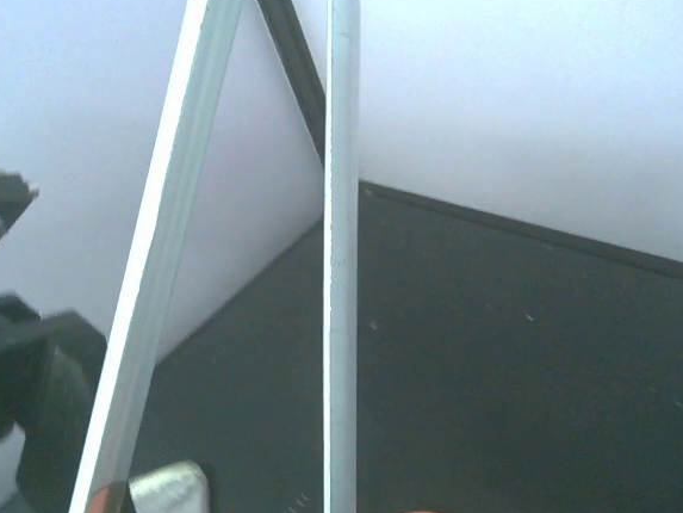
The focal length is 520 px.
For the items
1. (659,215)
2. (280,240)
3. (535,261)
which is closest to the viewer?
(659,215)

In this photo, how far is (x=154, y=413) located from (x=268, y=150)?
0.367 m

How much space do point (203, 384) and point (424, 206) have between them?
0.346 meters

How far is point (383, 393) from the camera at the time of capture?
473mm

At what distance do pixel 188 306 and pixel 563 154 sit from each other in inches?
19.10

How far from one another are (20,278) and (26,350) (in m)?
0.455

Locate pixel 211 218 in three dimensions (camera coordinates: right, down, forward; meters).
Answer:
(-0.170, -0.049, 0.676)

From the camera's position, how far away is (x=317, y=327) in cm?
56.5

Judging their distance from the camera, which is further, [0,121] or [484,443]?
[0,121]

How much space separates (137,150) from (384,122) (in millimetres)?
300

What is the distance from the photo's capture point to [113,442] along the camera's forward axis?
9.1 centimetres

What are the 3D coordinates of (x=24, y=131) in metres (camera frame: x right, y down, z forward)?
(-0.311, -0.122, 0.502)

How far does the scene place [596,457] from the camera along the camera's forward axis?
14.67 inches

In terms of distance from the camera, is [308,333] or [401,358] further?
[308,333]

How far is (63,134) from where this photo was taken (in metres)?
0.527

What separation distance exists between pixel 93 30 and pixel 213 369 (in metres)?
0.373

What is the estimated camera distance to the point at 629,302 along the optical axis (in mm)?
464

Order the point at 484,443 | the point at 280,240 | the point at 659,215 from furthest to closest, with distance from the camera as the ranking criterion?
1. the point at 280,240
2. the point at 659,215
3. the point at 484,443

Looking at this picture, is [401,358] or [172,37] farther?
[172,37]

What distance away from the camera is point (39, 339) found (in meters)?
0.153

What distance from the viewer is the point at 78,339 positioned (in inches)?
6.39

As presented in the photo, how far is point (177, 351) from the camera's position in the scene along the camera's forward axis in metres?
0.610

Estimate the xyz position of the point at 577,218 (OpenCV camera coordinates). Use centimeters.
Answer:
(25.2, -4.0, 55.4)
